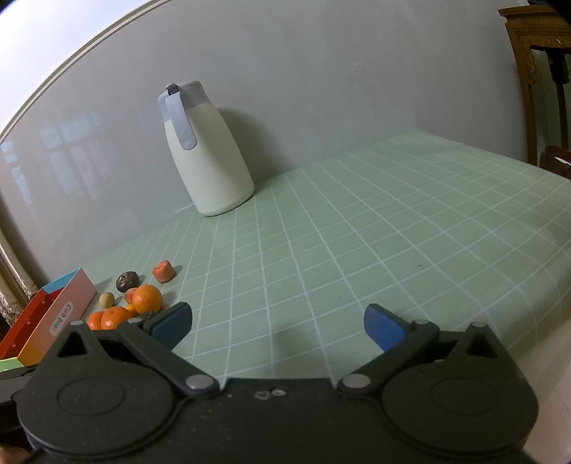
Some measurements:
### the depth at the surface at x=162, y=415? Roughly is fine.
4 centimetres

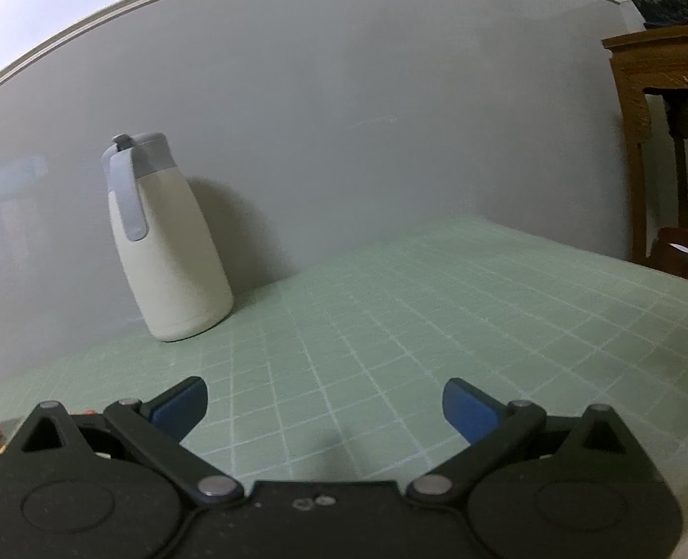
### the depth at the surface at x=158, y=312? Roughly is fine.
42 centimetres

